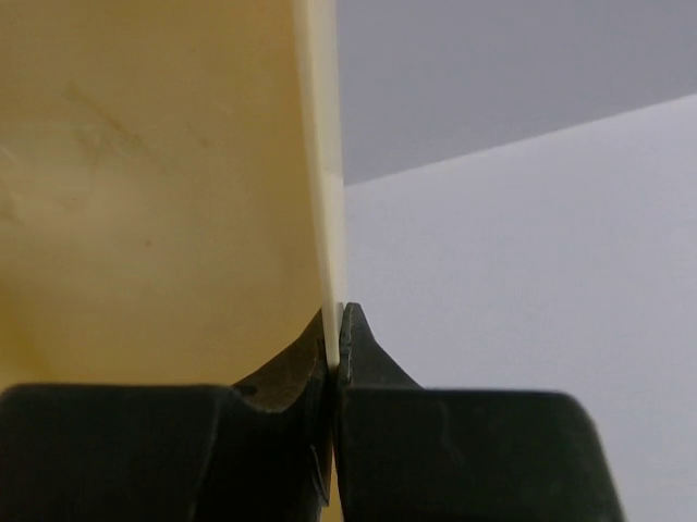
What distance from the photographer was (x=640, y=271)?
1.719 feet

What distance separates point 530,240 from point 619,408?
23.1cm

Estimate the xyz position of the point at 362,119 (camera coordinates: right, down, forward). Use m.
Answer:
(0.006, -0.191, 0.583)

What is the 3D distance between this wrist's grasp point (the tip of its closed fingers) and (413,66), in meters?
0.440

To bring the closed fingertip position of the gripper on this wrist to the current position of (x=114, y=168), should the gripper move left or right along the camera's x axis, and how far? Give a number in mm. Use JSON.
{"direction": "left", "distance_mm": 88}

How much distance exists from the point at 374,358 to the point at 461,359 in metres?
0.512

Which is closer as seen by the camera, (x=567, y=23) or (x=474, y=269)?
(x=567, y=23)

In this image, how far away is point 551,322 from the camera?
545 mm

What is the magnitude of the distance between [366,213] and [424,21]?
1.052ft

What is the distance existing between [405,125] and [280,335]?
46.9cm

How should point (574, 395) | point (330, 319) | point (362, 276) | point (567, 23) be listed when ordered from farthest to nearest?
point (362, 276), point (574, 395), point (567, 23), point (330, 319)

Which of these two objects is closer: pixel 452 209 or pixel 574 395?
pixel 574 395

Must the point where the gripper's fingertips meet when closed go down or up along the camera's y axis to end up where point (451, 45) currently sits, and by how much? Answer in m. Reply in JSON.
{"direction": "up", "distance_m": 0.260}

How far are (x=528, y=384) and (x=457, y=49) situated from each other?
41.1cm

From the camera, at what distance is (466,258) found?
0.619 m

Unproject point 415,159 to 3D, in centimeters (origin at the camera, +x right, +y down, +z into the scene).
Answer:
(9.1, -15.5, 66.8)

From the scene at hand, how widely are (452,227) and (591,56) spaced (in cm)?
27.5

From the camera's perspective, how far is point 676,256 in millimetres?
514

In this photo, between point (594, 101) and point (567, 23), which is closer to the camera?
point (567, 23)

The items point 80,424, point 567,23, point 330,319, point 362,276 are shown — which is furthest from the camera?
point 362,276

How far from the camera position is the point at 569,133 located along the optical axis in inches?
24.30

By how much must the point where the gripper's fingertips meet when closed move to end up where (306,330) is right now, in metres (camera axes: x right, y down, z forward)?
(-0.008, 0.000, -0.037)

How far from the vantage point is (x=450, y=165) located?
68.0cm

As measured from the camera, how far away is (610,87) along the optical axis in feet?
1.757

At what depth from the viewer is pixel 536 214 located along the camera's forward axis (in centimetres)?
59.9

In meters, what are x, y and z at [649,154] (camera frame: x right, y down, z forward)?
(0.385, -0.137, 0.557)

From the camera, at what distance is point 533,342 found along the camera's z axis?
546 millimetres
